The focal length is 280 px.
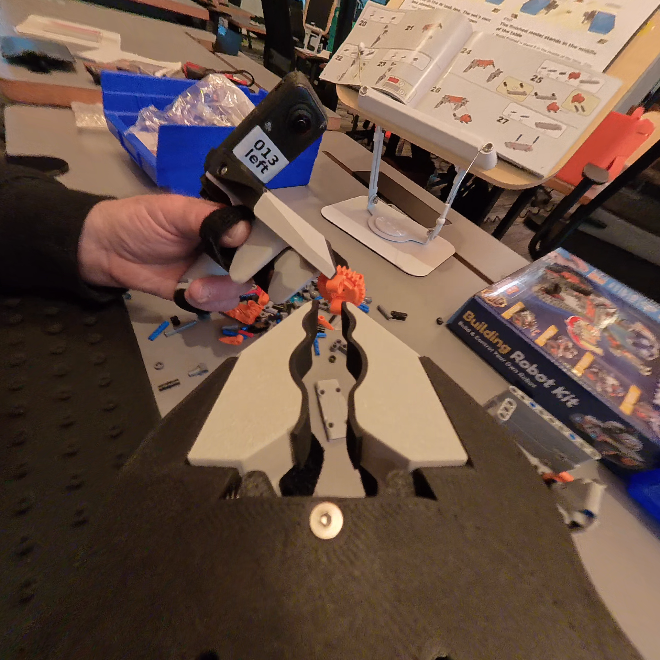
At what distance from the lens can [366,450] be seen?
0.233ft

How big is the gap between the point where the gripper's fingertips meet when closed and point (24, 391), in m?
0.23

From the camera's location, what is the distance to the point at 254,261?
0.571ft

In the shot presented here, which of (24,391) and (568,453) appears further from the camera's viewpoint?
(568,453)

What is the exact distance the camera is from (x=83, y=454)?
0.18 meters

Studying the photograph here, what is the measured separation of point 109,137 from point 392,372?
693 millimetres

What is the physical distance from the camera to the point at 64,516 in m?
0.16

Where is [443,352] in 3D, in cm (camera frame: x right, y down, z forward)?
(14.1, 2.7, 34.3)

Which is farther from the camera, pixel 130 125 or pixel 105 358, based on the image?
pixel 130 125

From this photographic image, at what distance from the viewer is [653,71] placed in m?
3.76

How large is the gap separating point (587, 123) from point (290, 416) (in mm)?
453

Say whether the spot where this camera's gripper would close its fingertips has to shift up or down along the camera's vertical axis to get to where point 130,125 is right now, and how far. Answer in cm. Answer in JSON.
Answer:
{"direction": "up", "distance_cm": 33.1}

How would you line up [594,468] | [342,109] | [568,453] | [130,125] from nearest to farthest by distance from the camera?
[568,453] < [594,468] < [130,125] < [342,109]

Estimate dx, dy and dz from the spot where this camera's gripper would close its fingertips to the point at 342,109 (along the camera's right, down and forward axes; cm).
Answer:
(11.9, -208.5, 248.8)

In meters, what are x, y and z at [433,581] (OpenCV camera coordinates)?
(0.016, 0.039, 0.043)

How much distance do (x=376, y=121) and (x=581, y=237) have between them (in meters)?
1.11

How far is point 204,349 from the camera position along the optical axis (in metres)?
0.27

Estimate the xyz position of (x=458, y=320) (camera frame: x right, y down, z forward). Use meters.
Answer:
(0.164, -0.012, 0.355)

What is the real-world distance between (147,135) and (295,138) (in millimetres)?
347

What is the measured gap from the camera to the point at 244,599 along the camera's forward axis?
4.1 cm

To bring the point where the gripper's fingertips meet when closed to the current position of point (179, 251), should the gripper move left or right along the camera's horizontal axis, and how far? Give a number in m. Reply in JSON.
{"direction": "left", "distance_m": 0.118}

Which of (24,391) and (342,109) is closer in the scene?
(24,391)

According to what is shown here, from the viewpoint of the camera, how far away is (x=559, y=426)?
21.6 cm

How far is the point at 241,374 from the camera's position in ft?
0.28

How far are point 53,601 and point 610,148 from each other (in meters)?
1.96

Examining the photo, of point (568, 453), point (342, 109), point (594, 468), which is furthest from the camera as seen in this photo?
point (342, 109)

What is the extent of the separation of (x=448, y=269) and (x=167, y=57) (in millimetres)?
1085
